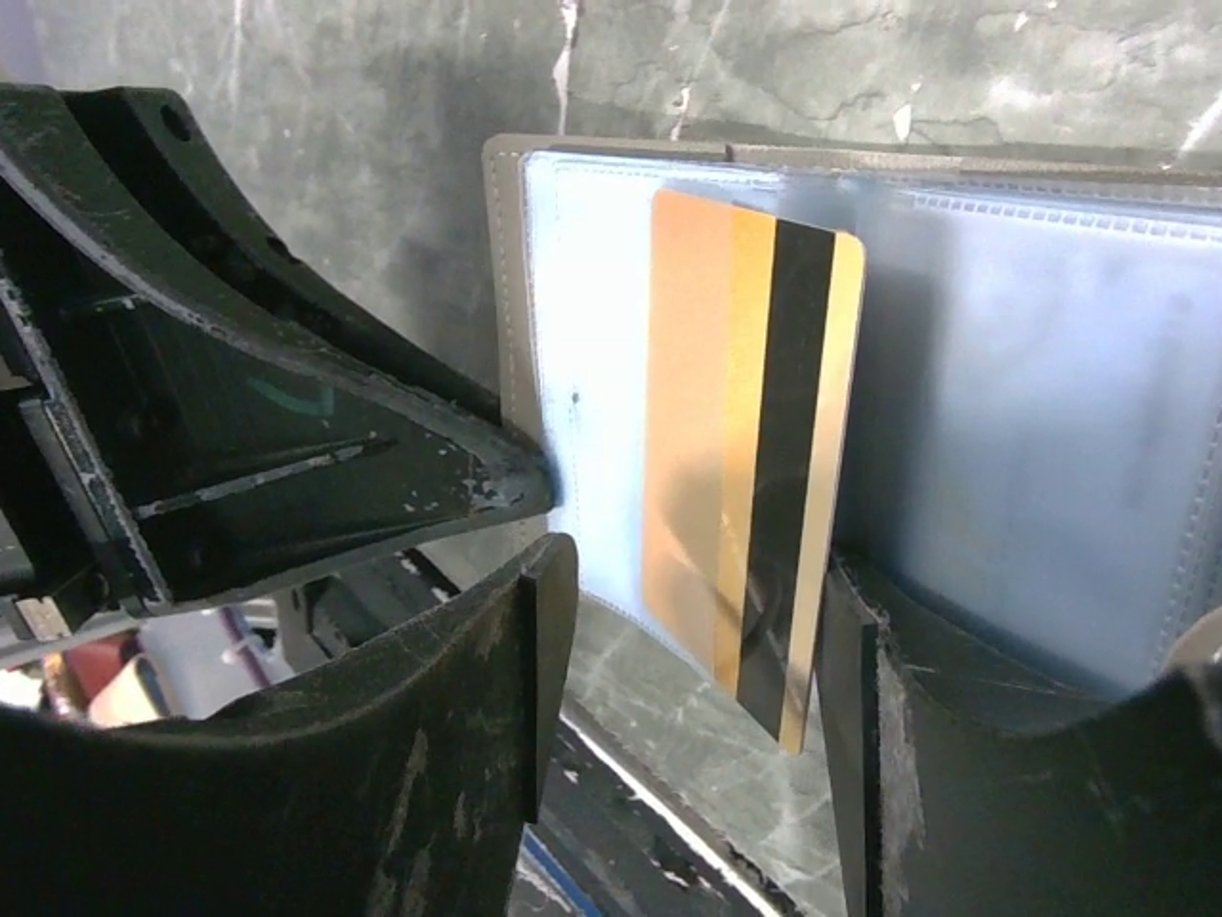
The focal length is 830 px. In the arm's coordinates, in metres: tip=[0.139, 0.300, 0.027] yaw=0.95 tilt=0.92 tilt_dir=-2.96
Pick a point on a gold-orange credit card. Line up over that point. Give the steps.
Gold-orange credit card: at (753, 276)
Going straight down, the gripper lands at: (704, 553)
Error right in the picture ≈ 0.013 m
Error up in the picture ≈ 0.050 m
Picture right, in the arm's axes = (cos(yaw), sin(yaw)) = (cos(0.95), sin(0.95)) = (0.582, 0.813)
Picture up, in the arm's axes = (-sin(yaw), cos(yaw)) = (-0.813, 0.582)
Move = error right × picture right + error up × picture up = 0.013 × (0.582, 0.813) + 0.050 × (-0.813, 0.582) = (-0.033, 0.040) m
New position = tip + move = (0.139, 0.300) + (-0.033, 0.040) = (0.106, 0.340) m
Length of the move = √((-0.033)² + 0.040²) = 0.052 m
Lined up before moving (within 0.02 m)? 0.052 ≥ 0.02, so no
